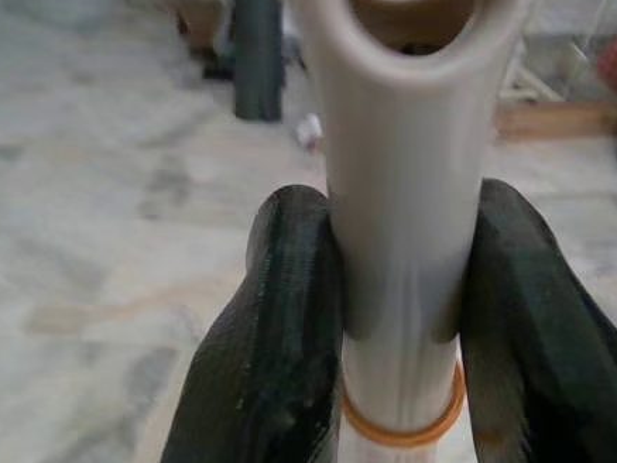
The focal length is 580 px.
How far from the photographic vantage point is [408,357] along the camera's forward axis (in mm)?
93

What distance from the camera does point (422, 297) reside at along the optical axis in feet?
0.270

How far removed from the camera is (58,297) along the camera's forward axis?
103.0 cm

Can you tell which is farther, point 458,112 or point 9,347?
point 9,347

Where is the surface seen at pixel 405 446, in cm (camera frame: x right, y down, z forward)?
(1.9, 4.1, 11.2)

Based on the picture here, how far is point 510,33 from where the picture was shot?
0.060 metres

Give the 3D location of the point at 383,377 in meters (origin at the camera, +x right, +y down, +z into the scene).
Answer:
(0.012, 0.024, 0.097)

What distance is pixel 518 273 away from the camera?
7.3 centimetres

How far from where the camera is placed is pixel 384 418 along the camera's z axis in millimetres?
104

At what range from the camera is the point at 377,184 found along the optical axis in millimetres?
69

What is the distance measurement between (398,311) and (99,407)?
2.967 feet

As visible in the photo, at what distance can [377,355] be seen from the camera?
0.305 ft

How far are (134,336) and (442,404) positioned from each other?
93.7cm

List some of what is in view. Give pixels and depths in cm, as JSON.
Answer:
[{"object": "broom handle", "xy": [404, 136], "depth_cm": 6.5}]

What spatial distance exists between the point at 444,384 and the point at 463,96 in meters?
0.060

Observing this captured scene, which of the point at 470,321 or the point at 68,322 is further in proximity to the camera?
the point at 68,322

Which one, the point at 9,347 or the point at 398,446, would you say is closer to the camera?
the point at 398,446
